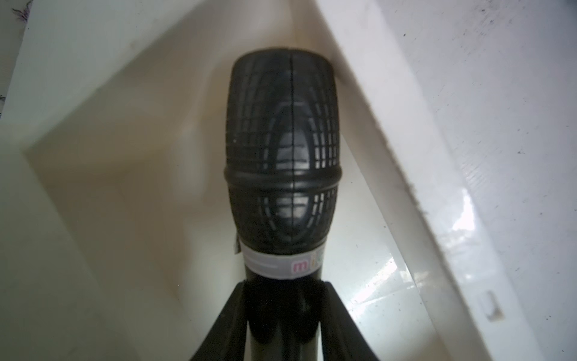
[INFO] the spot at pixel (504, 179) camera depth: 179 millimeters
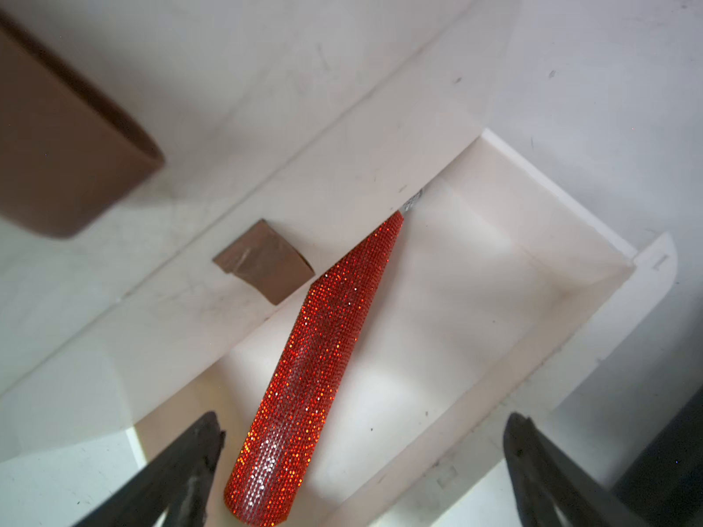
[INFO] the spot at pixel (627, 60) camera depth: 229 millimeters
